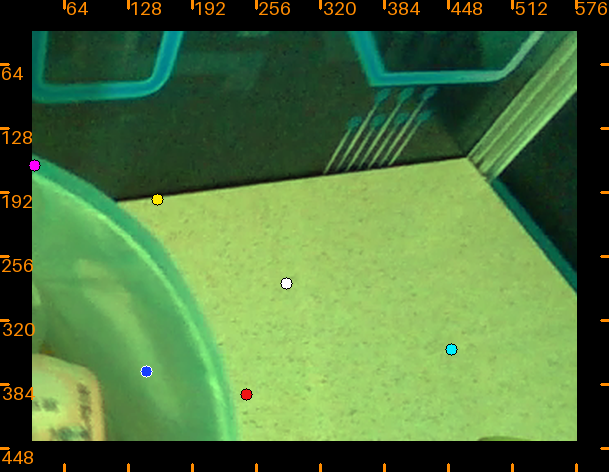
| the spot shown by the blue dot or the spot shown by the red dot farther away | The spot shown by the red dot |
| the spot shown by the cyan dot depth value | 0.720 meters |
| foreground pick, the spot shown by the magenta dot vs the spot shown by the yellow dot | The spot shown by the magenta dot |
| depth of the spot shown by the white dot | 0.683 meters |
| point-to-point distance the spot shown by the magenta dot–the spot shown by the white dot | 0.437 meters |
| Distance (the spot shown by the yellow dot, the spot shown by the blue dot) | 0.438 meters |
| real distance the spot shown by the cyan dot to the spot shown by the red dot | 0.250 meters |
